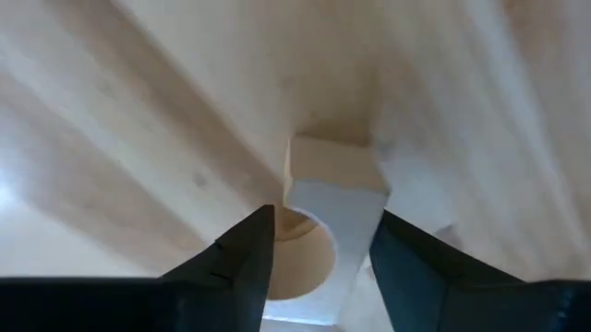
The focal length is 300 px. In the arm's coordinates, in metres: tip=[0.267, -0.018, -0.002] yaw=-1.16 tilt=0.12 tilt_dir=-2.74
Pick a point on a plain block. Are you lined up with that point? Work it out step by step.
Plain block: pixel (330, 188)
Where the gripper would land: (325, 221)
Offset right in the picture ≈ -0.002 m
Offset up in the picture ≈ 0.026 m
Picture right, in the arm's axes = (cos(yaw), sin(yaw)) = (cos(-1.16), sin(-1.16)) = (0.399, -0.917)
Picture up, in the arm's axes = (-sin(yaw), cos(yaw)) = (0.917, 0.399)
Move = offset right × picture right + offset up × picture up = -0.002 × (0.399, -0.917) + 0.026 × (0.917, 0.399) = (0.023, 0.012) m
Goal = tip + move = (0.267, -0.018) + (0.023, 0.012) = (0.290, -0.006) m
Distance to move = √(0.023² + 0.012²) = 0.026 m
Lined up (within 0.02 m)? 0.026 ≥ 0.02, so no
